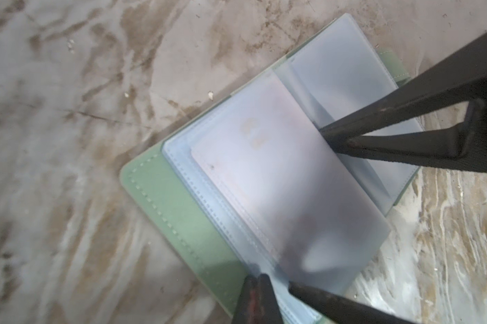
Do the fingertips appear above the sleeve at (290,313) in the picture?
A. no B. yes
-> B
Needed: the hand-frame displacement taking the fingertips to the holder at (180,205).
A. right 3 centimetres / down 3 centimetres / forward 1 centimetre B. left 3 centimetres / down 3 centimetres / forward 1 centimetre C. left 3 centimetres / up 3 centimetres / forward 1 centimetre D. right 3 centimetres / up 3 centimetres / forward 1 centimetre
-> C
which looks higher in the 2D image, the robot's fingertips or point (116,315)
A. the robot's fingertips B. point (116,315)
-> A
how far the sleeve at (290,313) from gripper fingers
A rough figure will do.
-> 2 centimetres.
